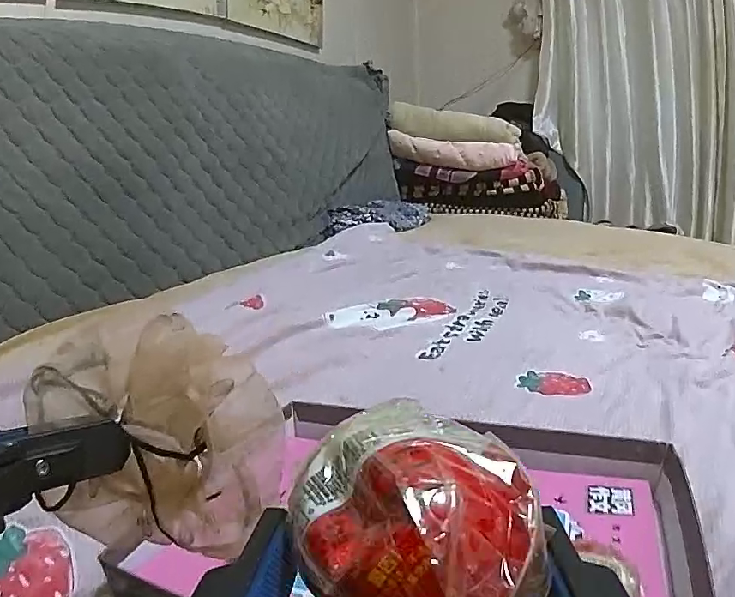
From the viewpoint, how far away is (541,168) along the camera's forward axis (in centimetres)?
211.6

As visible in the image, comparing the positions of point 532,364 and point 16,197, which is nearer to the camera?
point 532,364

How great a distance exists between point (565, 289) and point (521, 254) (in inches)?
10.39

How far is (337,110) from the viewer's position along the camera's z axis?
165.5 centimetres

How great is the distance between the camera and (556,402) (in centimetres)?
46.4

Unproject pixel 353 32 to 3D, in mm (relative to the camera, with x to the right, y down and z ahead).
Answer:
(-82, -1204, 2157)

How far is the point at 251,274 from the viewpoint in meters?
0.978

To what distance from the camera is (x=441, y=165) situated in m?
1.981

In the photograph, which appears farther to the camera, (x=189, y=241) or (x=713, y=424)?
(x=189, y=241)

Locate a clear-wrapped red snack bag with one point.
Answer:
(417, 545)

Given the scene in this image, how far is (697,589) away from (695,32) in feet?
9.442

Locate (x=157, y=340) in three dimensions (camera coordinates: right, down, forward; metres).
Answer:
(-0.072, 0.012, 0.171)

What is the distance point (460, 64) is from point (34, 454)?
9.850 feet

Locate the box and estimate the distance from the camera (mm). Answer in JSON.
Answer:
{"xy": [681, 538], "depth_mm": 241}

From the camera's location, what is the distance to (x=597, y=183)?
2562 mm

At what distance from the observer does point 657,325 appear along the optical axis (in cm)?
63.6

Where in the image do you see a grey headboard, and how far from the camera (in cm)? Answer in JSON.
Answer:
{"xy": [31, 187], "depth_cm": 72.7}

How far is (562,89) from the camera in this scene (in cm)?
250.4

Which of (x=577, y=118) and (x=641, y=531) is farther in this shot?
(x=577, y=118)

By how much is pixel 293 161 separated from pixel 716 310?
110.6 centimetres
